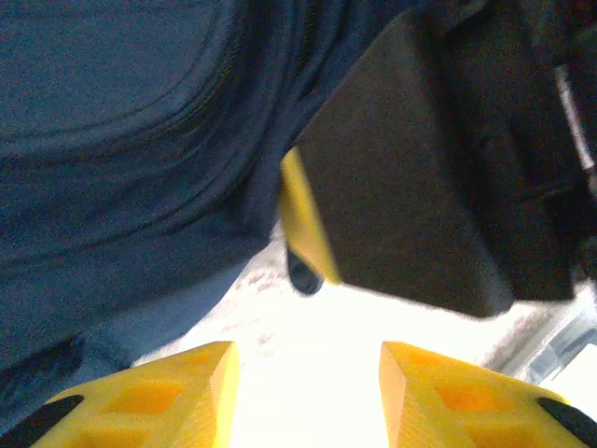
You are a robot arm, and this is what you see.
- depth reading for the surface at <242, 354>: 16.4 centimetres.
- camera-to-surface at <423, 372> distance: 7.2 centimetres.
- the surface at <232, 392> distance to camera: 9.1 centimetres.
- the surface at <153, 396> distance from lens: 7.3 centimetres.
